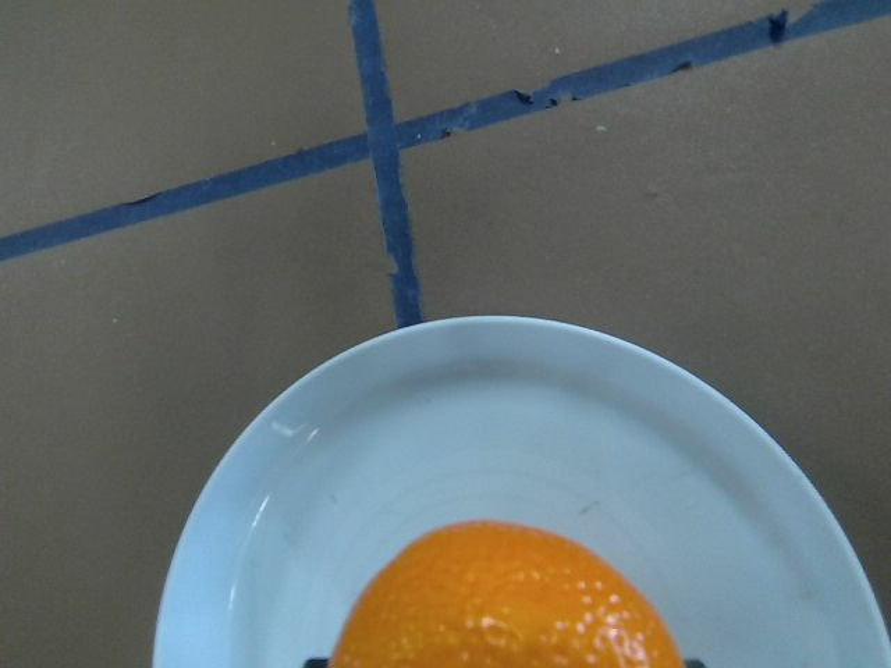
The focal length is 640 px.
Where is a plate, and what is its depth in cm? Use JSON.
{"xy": [558, 427], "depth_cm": 18.4}
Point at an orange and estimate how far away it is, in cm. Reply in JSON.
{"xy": [481, 594], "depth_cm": 13.0}
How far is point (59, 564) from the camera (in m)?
0.222
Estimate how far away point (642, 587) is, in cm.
17.2
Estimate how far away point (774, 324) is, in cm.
17.9
